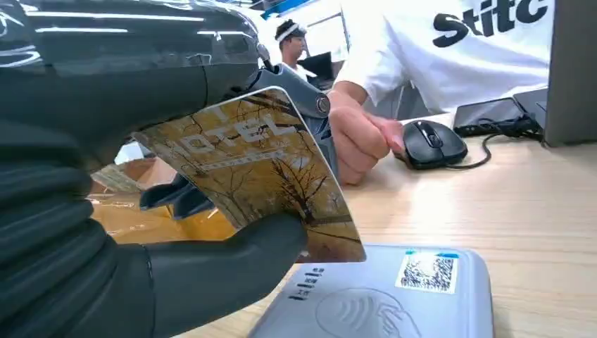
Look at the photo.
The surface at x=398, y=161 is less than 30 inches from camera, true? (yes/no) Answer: yes
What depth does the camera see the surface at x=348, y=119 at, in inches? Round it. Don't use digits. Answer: twelve inches
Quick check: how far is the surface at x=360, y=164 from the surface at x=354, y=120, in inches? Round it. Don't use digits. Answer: two inches
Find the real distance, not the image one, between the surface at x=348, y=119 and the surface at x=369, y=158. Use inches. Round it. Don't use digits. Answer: two inches
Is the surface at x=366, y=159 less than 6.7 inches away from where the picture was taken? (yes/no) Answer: no
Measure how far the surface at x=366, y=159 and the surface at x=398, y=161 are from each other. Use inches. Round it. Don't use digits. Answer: four inches
